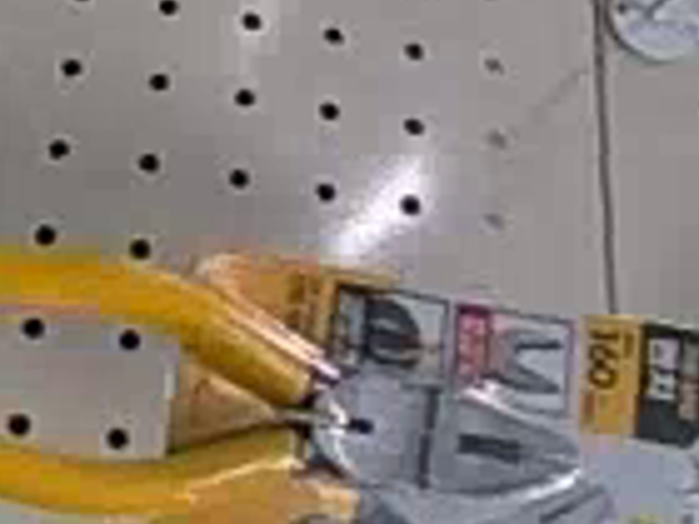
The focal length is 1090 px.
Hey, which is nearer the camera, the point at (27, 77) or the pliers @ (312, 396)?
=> the pliers @ (312, 396)
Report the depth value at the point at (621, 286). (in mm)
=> 378 millimeters
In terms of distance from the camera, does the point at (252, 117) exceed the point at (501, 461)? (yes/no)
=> yes
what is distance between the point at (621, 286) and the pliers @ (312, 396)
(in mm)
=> 170 millimeters
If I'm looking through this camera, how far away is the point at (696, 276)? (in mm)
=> 388 millimeters
